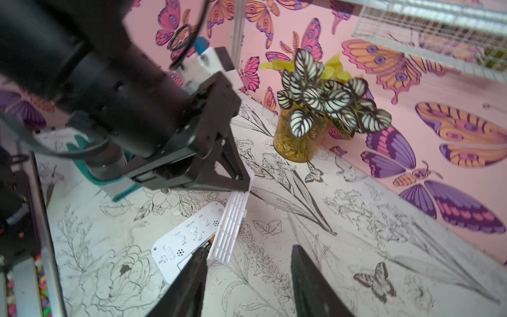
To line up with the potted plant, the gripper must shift right.
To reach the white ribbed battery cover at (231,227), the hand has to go left.
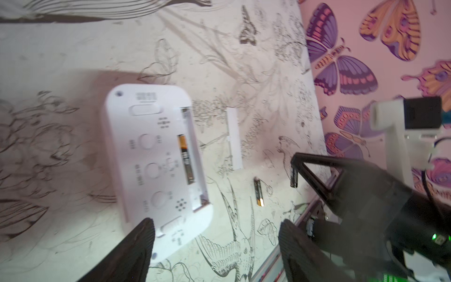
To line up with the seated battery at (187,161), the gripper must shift left.
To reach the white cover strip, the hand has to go right.
